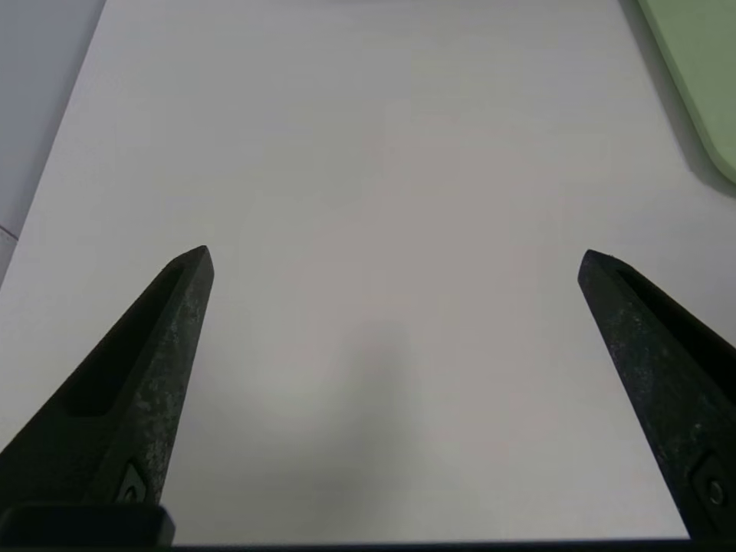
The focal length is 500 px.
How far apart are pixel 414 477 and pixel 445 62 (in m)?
0.273

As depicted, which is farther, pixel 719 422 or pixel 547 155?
pixel 547 155

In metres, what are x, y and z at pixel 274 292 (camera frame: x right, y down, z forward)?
(-0.053, 0.009, 0.276)

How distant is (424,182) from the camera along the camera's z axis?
0.982 feet

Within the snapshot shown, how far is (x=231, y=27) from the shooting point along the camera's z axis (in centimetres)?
39.8

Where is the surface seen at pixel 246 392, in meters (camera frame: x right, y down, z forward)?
(-0.062, 0.059, 0.251)

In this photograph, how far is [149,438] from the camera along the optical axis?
8.2 centimetres

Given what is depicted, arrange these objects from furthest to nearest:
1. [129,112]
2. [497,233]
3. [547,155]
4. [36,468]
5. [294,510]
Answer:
[129,112]
[547,155]
[497,233]
[294,510]
[36,468]

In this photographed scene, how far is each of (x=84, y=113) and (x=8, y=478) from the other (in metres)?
0.382

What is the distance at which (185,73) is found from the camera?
1.243ft

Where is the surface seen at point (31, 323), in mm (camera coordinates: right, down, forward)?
(-200, 28, 287)

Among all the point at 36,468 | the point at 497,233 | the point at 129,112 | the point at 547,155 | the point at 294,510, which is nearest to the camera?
the point at 36,468

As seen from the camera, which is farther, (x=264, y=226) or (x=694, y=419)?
(x=264, y=226)

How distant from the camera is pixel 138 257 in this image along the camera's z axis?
0.984ft

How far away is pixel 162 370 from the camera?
0.289ft

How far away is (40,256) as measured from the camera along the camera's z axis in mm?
310

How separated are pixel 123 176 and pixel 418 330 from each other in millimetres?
229

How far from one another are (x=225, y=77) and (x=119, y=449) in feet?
1.161

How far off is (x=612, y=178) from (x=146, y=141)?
307 mm

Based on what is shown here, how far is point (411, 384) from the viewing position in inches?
9.52

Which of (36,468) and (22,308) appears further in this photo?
(22,308)

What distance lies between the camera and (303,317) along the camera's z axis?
0.875 feet

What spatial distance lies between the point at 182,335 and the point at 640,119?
0.306 meters
